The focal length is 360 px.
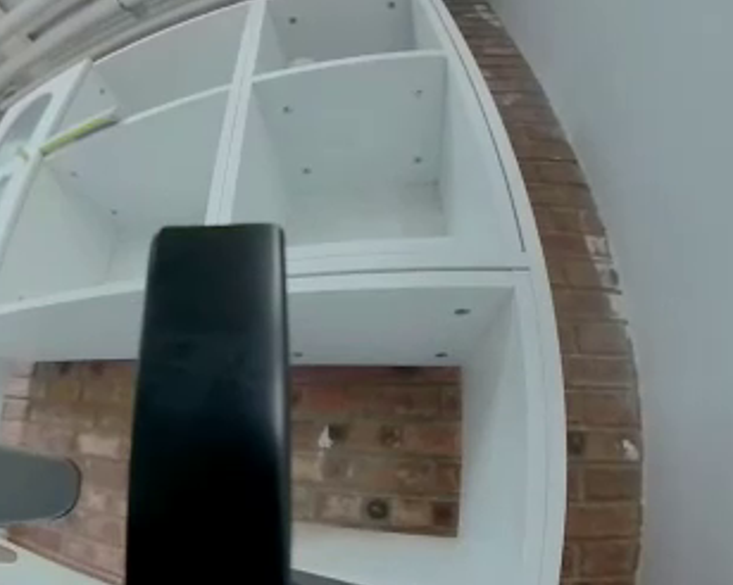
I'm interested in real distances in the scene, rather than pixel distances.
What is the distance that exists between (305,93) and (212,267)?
1.711ft

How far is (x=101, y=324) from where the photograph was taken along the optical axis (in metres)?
0.41

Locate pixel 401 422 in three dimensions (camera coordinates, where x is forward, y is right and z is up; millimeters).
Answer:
(574, 63, -207)

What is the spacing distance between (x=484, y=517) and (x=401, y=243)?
0.933 ft

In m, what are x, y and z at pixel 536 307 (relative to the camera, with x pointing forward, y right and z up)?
(0.307, 0.142, -0.009)

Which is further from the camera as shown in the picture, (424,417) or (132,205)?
(132,205)

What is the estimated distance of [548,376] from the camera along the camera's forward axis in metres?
0.28

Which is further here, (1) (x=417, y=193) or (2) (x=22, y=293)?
(1) (x=417, y=193)

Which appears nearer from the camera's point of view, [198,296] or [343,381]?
[198,296]

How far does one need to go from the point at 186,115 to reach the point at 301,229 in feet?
0.91

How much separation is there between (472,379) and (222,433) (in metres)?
0.43

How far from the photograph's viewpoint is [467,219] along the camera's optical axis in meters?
0.47

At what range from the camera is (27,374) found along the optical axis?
2.143 ft

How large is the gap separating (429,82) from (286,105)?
203 millimetres

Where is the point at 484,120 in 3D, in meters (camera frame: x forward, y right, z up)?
(0.413, 0.137, 0.192)

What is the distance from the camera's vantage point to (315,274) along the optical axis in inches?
12.93

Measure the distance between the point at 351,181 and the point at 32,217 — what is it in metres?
0.58

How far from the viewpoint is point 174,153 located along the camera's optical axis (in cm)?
56.2

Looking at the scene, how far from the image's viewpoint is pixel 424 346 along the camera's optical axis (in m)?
0.45

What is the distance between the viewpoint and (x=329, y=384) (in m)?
0.61

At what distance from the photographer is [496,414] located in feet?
1.15
